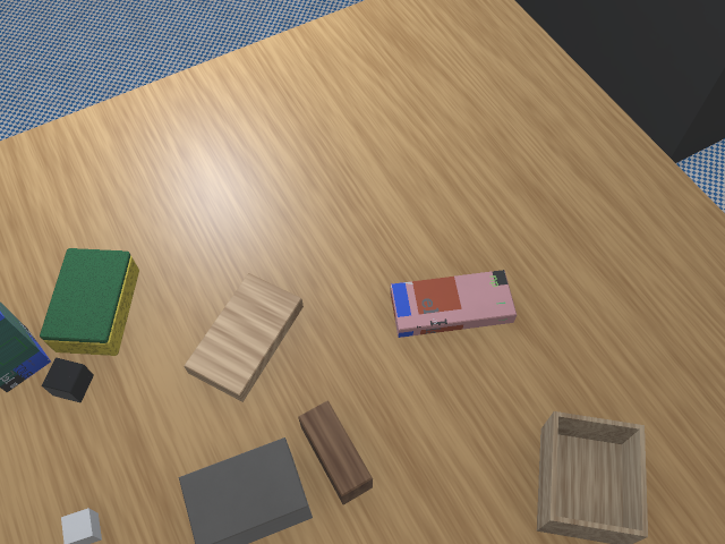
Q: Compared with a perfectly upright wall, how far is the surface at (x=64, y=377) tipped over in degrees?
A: 90
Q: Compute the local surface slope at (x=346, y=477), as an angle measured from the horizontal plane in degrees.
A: 0
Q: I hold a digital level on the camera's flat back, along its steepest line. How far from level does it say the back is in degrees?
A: 29
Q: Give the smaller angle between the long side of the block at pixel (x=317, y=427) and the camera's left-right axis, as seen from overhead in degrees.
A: 60
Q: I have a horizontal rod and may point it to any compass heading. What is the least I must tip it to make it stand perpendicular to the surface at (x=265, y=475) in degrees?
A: 90
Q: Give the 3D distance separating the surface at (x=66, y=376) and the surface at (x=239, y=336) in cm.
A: 14.4
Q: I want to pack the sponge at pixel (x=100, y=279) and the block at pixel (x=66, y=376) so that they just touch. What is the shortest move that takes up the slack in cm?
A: 1.3
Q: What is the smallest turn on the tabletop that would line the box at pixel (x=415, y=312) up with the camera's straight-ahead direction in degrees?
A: 83
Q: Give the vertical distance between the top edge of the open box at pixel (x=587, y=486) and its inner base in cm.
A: 4.3
